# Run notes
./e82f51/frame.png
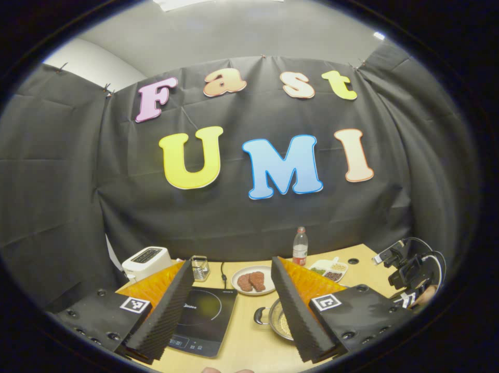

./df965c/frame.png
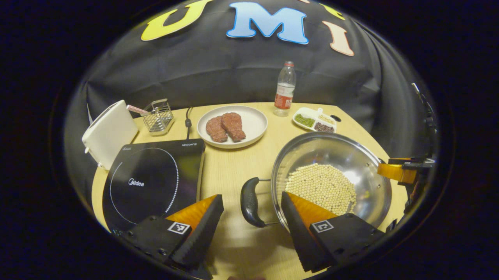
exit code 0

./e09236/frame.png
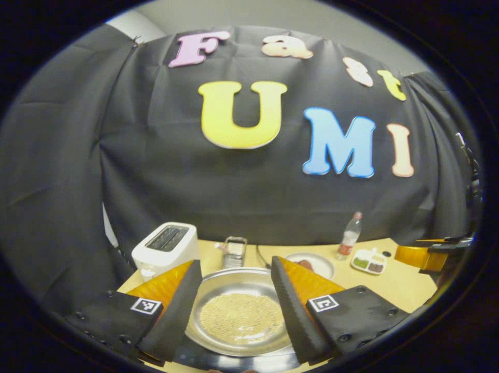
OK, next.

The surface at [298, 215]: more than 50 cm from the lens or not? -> Yes
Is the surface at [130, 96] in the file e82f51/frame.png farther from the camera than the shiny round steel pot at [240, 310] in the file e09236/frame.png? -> Yes
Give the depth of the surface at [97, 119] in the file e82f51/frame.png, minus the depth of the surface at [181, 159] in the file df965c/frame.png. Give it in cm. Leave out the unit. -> 49.8
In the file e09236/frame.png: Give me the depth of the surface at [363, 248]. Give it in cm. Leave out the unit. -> 64.2
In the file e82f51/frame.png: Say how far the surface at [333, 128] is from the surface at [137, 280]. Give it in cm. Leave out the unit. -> 121.0
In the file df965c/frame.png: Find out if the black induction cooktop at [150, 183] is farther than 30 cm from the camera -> No
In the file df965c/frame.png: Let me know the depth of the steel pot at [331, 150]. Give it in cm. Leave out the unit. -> 25.6
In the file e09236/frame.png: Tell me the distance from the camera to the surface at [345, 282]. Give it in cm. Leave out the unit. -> 43.4
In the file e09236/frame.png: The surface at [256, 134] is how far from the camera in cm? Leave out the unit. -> 61.0
